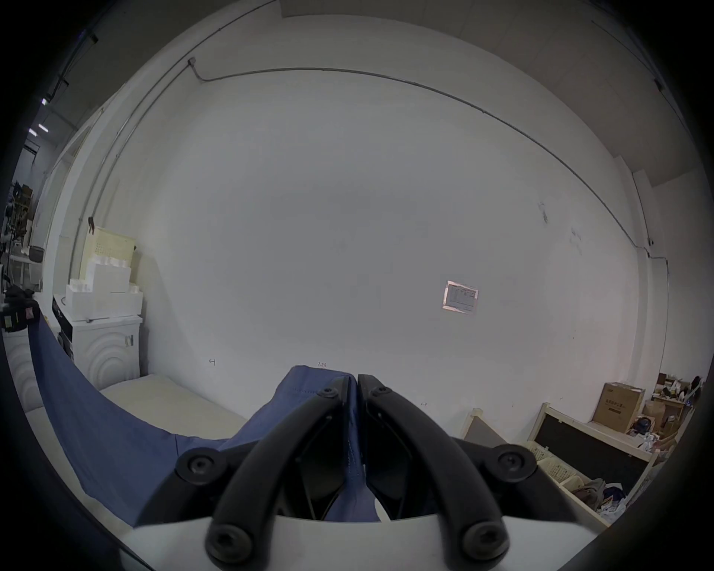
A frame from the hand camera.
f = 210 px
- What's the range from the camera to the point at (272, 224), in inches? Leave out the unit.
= 42.7
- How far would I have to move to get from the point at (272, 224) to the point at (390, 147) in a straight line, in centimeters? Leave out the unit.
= 86.6
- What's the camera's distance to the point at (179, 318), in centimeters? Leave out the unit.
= 102.0
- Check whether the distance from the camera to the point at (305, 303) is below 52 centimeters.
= no
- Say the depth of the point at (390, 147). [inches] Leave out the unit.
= 44.9
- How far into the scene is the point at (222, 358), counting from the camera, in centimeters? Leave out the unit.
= 102.0
